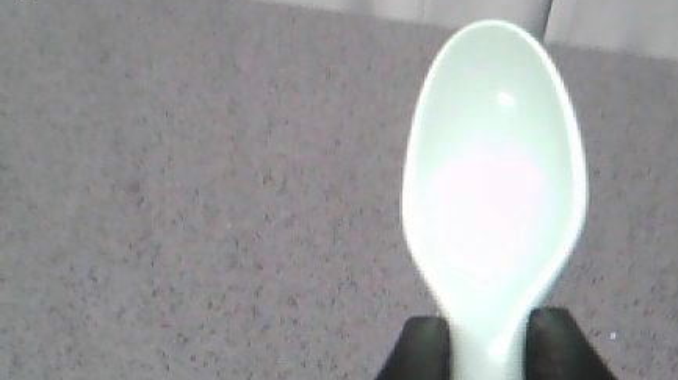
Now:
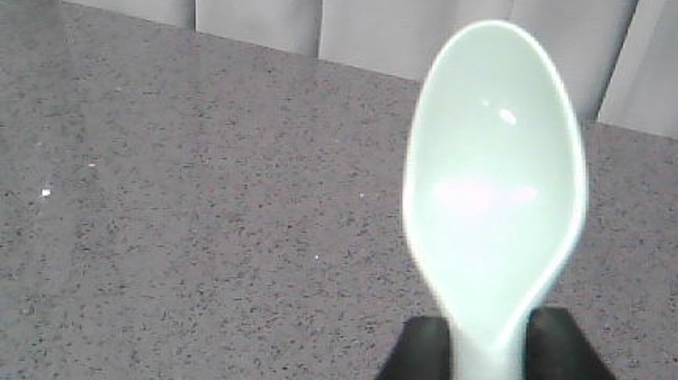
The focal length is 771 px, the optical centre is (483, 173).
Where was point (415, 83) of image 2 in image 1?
[340, 15]
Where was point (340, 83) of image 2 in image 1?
[253, 20]
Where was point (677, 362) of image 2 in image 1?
[638, 305]
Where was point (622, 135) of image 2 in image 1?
[572, 54]
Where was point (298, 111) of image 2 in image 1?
[205, 57]
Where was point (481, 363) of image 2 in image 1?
moved
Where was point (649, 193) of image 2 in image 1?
[603, 116]
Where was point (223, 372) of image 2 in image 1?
[120, 372]
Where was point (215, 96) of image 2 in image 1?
[107, 47]
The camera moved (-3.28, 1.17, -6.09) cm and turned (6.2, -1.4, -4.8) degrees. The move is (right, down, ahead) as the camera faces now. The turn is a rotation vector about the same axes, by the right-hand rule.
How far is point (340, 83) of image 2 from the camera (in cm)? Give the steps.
In image 1: (253, 20)
Lens distortion: small
Without the rotation = (253, 20) rotated by (-6.2, 1.4, 4.8) degrees = (287, 88)
Disparity in x = 287 - 340 = -53 px
Pixels from centre = 287 - 483 = -196 px
Depth = (focal length · move right - pixels from centre · move ahead) / disparity = (771 · (-3.28) - (-196) · (-6.09)) / (-53) = (-2528.88 - 1193.64) / (-53) = -3722.52 / (-53) = 70.2 cm
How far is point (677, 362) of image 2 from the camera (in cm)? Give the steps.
In image 1: (638, 305)
Lens distortion: small
Without the rotation = (638, 305) rotated by (-6.2, 1.4, 4.8) degrees = (646, 408)
Disparity in y = 408 - 362 = 46 px
Pixels from centre = 408 - 173 = 235 px
Depth = (focal length · move down - pixels from centre · move ahead) / disparity = (771 · 1.17 - 235 · (-6.09)) / 46 = (902.07 - (-1431.15)) / 46 = 2333.22 / 46 = 50.7 cm
